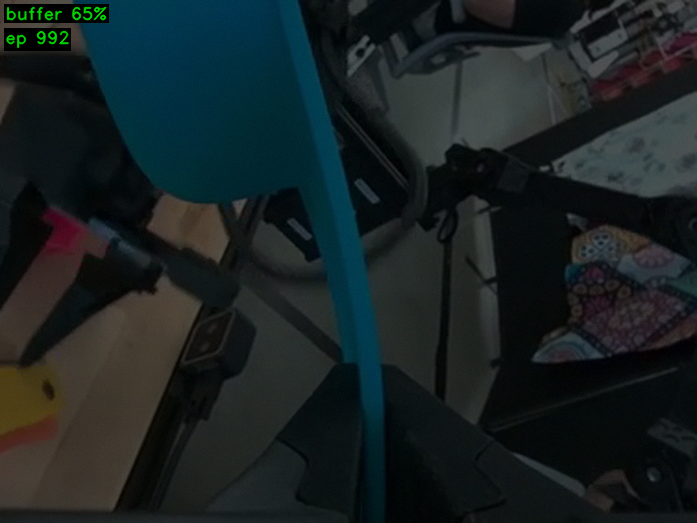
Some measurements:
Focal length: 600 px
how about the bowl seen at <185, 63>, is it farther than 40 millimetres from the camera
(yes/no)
yes
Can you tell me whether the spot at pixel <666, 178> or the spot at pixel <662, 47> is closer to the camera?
spot at pixel <666, 178>
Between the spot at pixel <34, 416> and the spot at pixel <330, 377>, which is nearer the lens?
spot at pixel <330, 377>
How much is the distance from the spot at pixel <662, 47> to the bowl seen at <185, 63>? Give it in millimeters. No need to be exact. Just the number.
5622
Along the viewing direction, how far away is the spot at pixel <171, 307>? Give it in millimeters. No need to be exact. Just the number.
467
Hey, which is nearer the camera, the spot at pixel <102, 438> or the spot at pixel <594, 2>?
spot at pixel <102, 438>
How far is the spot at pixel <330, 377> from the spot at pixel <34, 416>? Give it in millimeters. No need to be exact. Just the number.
266
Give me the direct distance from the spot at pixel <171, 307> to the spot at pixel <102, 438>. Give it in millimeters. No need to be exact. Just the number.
121
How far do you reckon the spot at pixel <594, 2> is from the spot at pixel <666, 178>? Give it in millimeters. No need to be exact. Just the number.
942
